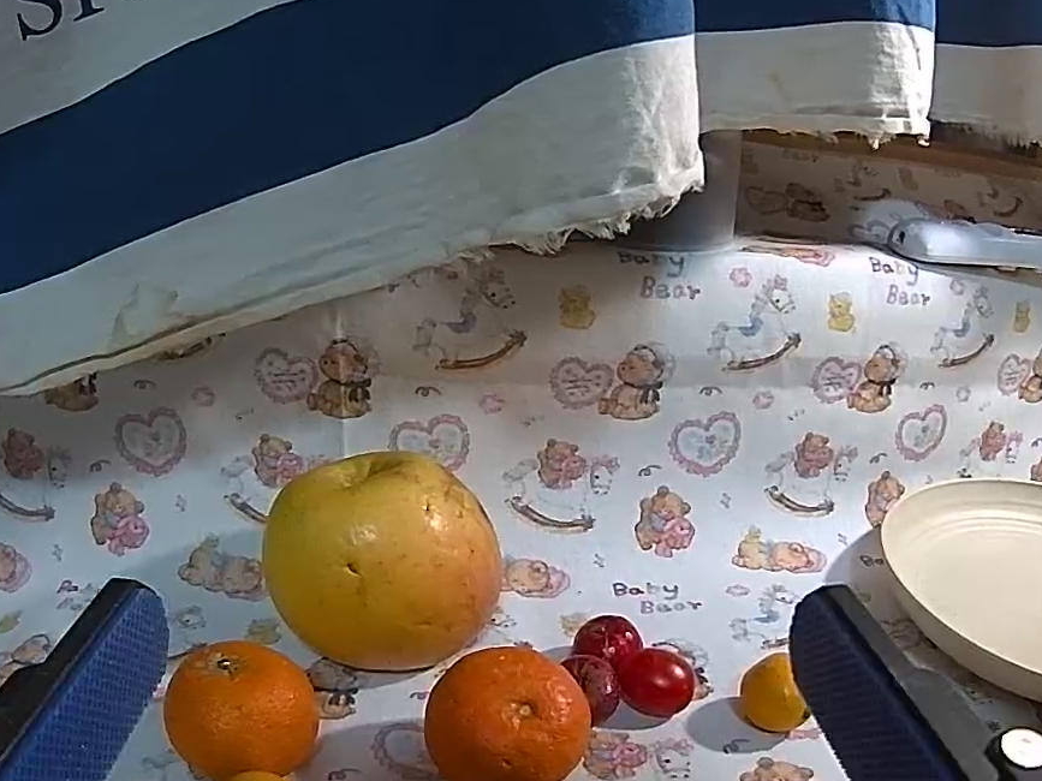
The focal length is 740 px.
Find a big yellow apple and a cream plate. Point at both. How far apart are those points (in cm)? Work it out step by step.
Big yellow apple: pixel (380, 548), depth ≈ 24.1 cm
Cream plate: pixel (1007, 576), depth ≈ 28.1 cm
Offset across the image ≈ 29.5 cm
Depth offset = 28.1 − 24.1 = 4.0 cm
Total distance = √(offset across the image² + depth offset²) = √(29.5² + 4.0²) = 29.8 cm
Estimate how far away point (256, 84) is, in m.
0.239
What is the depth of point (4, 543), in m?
0.309
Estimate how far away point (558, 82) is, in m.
0.202
